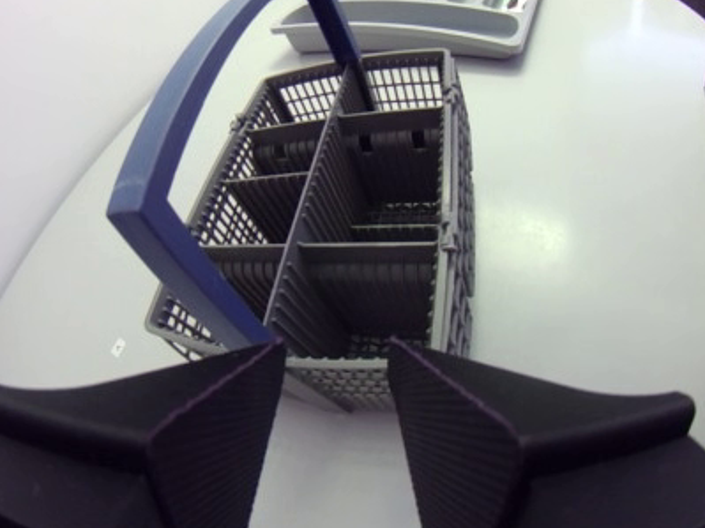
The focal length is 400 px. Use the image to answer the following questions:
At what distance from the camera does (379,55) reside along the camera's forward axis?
25.8 centimetres

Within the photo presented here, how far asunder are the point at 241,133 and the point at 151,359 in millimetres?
218

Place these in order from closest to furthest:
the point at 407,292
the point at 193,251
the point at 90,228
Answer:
the point at 193,251 → the point at 407,292 → the point at 90,228

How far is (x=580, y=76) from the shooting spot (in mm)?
364

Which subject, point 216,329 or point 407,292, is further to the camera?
point 407,292

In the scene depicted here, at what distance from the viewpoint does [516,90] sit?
0.38 metres

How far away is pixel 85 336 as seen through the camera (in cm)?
36.8

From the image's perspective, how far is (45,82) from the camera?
46.8cm

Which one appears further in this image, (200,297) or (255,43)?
(255,43)

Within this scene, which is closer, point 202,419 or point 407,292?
point 202,419

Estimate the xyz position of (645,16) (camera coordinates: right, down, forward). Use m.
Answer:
(0.455, -0.368, 0.398)

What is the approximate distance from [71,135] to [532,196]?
70.5cm

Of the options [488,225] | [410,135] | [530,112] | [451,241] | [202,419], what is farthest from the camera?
[530,112]

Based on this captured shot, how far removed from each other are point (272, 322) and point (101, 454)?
0.14 m

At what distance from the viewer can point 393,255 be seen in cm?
19.0

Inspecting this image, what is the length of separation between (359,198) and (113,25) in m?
0.64

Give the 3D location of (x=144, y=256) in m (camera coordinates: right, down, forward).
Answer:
(-0.064, -0.002, 0.112)

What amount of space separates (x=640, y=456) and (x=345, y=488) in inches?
8.96

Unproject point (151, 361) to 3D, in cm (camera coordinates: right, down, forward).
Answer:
(-18.2, 9.0, 32.5)

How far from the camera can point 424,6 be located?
0.46 meters

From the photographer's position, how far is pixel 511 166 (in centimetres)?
32.6

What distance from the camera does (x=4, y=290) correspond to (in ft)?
1.63

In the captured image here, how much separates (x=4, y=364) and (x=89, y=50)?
53.8cm
